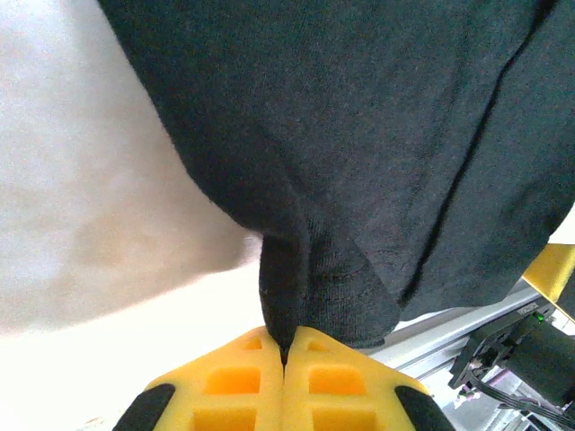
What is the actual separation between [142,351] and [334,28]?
0.10 m

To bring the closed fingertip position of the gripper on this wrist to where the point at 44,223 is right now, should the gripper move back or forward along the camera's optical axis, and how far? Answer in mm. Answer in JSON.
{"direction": "back", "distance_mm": 21}

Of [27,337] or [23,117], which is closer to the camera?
[23,117]

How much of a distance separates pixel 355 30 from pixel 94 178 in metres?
0.07

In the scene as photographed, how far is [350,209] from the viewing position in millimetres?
119

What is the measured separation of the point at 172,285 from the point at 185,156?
0.04 m

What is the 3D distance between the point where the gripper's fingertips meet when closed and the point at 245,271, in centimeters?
2.8

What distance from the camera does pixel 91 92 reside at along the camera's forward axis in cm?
6.6

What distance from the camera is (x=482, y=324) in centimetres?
30.0

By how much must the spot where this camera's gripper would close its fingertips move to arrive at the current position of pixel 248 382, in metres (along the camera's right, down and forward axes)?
(-0.008, 0.000, -0.020)

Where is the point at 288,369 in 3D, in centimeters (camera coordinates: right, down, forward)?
(0.1, 3.0, 7.0)

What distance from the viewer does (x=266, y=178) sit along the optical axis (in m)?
0.09

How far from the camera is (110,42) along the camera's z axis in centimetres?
6.4

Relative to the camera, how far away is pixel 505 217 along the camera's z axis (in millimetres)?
196

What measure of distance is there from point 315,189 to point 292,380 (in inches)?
2.26

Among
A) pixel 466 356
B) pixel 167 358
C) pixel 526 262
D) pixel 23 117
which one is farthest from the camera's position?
pixel 466 356

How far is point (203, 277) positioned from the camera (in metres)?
0.10

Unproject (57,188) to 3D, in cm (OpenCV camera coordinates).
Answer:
(-4.5, -0.6, 7.1)

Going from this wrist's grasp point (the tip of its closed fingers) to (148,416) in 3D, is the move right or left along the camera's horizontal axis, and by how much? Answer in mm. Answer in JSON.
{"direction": "left", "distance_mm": 22}

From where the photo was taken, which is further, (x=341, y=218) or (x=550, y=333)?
(x=550, y=333)

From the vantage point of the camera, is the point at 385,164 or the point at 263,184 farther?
the point at 385,164

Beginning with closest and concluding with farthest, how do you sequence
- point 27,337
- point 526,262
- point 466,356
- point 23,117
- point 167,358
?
1. point 23,117
2. point 27,337
3. point 167,358
4. point 526,262
5. point 466,356

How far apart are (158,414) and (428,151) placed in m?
0.12

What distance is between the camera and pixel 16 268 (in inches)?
2.92

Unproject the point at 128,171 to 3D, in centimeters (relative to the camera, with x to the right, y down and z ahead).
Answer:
(-3.3, -1.0, 7.7)

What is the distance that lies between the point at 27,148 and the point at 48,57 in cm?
1.7

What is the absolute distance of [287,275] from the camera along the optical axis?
10.1cm
